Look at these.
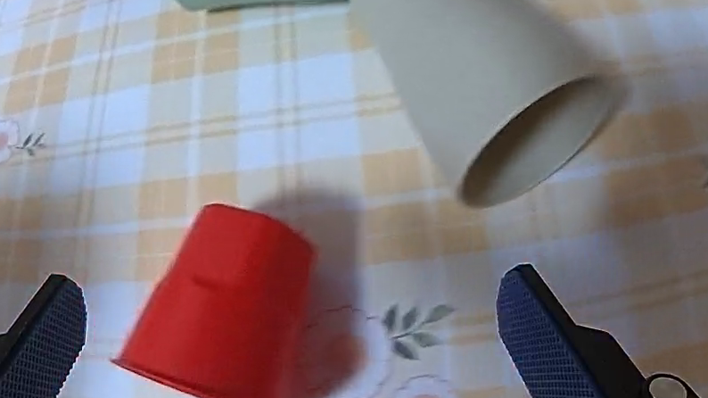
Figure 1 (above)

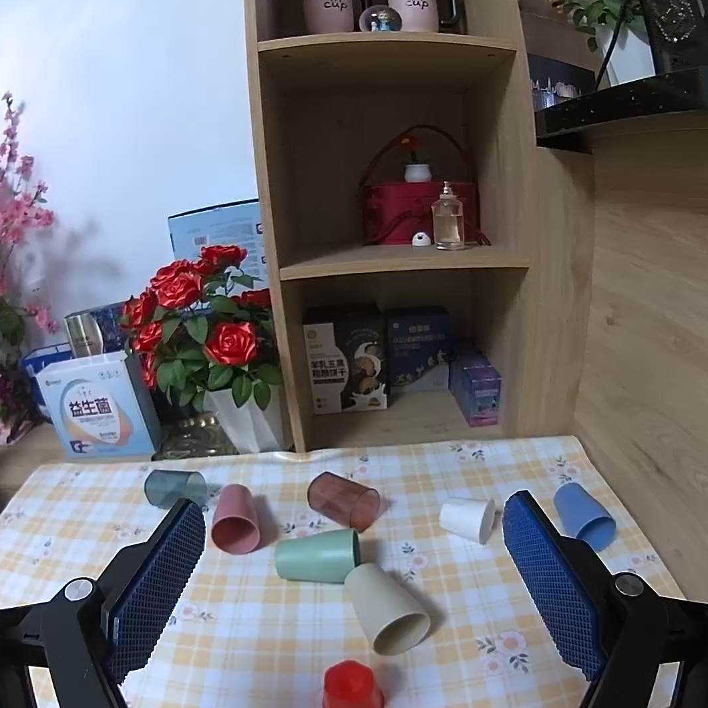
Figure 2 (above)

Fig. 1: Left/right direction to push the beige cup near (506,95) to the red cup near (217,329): left.
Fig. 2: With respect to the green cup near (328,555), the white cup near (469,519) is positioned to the right in the frame.
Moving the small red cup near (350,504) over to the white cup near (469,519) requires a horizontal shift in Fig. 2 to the right.
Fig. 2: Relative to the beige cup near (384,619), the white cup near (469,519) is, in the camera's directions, 128 mm right, 63 mm up and 146 mm forward.
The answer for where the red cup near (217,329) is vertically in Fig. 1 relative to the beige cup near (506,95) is down.
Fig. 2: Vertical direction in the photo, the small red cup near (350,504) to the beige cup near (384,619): down.
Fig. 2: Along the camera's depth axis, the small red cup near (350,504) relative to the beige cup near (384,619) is farther.
